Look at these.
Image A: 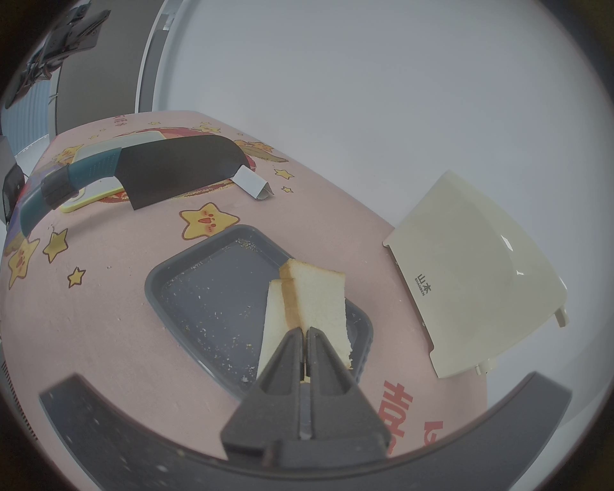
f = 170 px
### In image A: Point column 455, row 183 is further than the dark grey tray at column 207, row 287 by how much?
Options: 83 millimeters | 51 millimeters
51 millimeters

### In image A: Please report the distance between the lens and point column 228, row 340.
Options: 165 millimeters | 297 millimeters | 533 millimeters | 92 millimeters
92 millimeters

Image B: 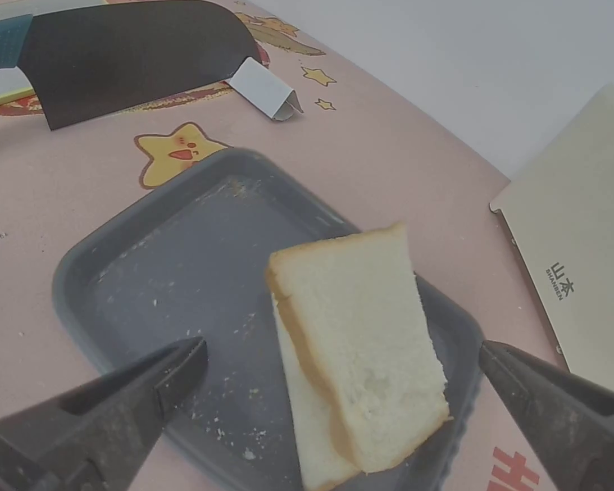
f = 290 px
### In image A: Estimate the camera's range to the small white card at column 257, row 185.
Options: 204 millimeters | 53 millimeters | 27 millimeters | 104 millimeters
204 millimeters

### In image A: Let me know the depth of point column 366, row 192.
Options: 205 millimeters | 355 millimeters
355 millimeters

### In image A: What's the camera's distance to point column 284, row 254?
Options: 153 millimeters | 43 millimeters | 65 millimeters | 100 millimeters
153 millimeters

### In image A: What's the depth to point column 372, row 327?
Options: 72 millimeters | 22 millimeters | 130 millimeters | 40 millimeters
130 millimeters

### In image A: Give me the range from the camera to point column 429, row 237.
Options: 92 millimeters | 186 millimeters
186 millimeters

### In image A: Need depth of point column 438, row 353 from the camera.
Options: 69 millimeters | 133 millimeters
133 millimeters

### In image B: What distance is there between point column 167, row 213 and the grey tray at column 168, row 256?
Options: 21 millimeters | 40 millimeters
21 millimeters

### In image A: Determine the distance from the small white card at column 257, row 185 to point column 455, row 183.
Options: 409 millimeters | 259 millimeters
259 millimeters

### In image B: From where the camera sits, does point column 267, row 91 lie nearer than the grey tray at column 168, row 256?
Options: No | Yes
No

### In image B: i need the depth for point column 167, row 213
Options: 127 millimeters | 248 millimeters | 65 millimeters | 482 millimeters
127 millimeters

